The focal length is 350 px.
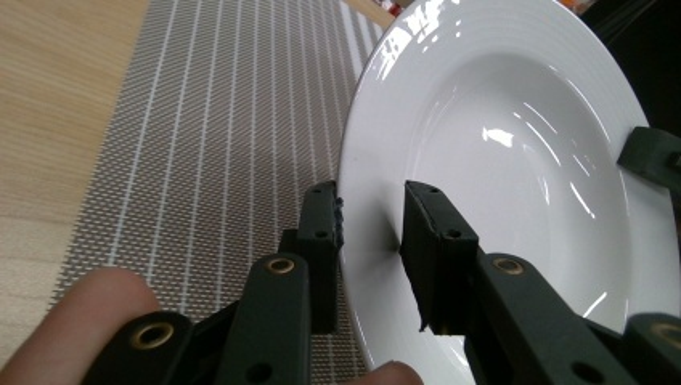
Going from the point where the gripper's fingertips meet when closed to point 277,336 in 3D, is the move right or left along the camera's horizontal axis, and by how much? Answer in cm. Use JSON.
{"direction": "left", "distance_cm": 2.0}

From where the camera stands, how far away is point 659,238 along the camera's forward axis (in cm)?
18.2

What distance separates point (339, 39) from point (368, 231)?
251 millimetres

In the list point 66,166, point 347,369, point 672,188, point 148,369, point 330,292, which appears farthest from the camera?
point 672,188

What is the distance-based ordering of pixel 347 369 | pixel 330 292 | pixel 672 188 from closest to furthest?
pixel 330 292, pixel 347 369, pixel 672 188

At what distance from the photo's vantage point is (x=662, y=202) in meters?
0.187

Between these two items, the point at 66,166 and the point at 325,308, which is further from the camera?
the point at 66,166

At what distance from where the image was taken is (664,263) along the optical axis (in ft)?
0.585

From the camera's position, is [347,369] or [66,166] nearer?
[66,166]

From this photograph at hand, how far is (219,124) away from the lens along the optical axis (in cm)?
17.8

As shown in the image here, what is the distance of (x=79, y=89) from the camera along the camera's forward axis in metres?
0.143

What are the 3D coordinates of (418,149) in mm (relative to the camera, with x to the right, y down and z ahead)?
(32, -17, 140)

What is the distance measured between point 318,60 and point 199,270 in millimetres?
188

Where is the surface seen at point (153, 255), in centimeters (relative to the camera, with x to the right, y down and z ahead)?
(-6.9, 2.4, 12.9)

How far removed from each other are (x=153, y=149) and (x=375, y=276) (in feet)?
0.370

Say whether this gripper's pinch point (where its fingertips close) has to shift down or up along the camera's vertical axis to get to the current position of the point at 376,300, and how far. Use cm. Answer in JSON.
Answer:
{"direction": "down", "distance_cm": 2.3}

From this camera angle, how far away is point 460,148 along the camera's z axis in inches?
6.41

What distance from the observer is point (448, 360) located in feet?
0.337

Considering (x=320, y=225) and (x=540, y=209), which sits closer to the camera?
(x=320, y=225)

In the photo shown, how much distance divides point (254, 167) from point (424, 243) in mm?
118

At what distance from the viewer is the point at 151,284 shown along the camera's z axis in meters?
0.123

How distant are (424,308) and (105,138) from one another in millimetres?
137

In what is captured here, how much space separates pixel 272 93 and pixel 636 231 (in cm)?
21.7

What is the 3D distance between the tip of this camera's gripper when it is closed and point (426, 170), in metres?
0.046

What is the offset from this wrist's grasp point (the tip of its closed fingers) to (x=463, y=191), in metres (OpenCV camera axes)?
(0.047, -0.007, 0.050)

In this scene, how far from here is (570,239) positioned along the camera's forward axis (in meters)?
0.186

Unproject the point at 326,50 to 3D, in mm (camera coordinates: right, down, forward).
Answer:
(-10, -114, 280)
